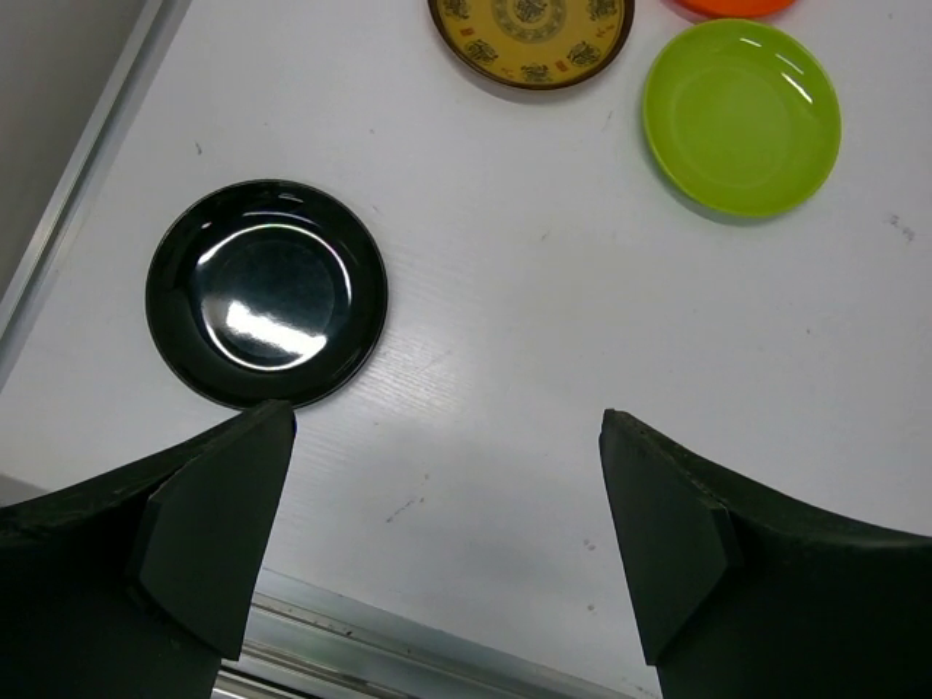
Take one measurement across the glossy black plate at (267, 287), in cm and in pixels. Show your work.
True size ≈ 14.8 cm
Edges: (146, 294), (386, 294)
Apparent size = 386 - 146 = 240 px
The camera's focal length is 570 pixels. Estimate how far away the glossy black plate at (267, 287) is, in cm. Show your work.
Depth = focal length × true size / apparent size = 570 × 14.8 / 240 = 35.1 cm
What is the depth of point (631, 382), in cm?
39.4
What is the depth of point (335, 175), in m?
0.388
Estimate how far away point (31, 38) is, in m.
0.351
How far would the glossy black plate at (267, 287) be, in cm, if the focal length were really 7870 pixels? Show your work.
Depth = focal length × true size / apparent size = 7870 × 14.8 / 240 = 485.3 cm
